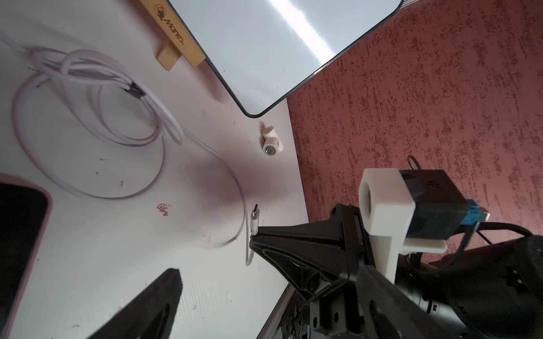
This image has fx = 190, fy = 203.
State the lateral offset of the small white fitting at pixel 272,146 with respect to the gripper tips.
0.3 inches to the right.
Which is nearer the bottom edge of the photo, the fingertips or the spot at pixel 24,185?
The fingertips.
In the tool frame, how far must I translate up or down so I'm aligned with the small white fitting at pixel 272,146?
3.1 inches down.
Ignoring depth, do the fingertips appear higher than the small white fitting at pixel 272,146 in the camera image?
No.
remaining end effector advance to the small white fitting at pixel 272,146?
14.9 inches.
